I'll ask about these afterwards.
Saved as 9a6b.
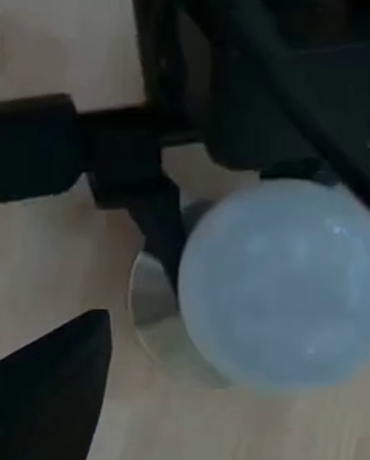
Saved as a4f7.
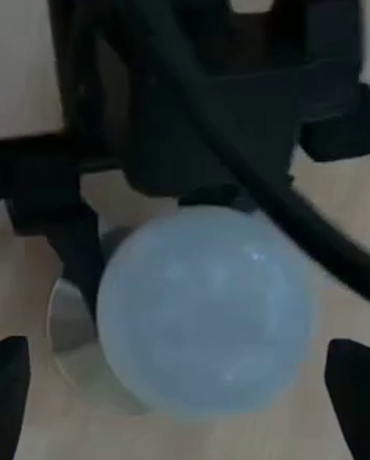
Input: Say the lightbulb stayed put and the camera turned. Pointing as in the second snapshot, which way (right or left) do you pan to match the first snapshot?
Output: left
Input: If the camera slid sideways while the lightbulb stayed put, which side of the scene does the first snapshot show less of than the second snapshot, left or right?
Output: right
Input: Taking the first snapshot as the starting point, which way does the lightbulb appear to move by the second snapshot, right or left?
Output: left
